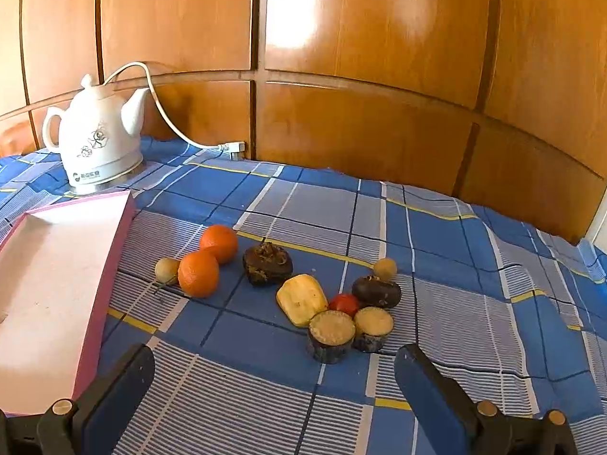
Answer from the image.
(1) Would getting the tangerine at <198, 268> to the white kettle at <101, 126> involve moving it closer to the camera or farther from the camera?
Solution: farther
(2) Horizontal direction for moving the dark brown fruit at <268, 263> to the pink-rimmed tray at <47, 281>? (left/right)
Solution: left
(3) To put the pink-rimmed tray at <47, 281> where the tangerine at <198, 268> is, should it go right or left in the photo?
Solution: right
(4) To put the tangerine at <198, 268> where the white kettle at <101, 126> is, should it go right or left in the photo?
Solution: left
